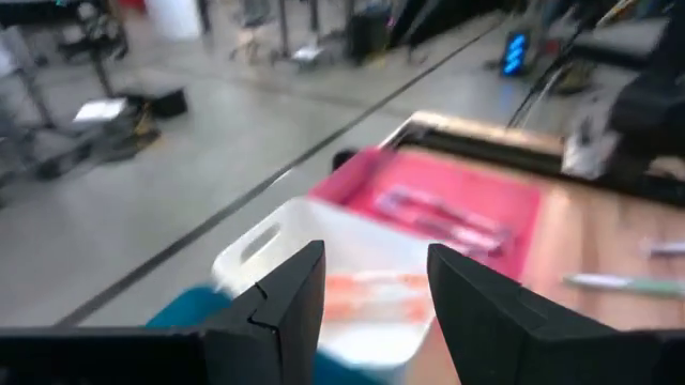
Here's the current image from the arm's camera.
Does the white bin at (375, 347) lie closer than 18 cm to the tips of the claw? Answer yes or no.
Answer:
No.
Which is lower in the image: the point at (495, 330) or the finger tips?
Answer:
The point at (495, 330).
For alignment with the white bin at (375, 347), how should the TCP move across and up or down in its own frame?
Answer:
1.7 cm right, 19.3 cm down.
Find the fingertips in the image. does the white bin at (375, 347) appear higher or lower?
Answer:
Lower.
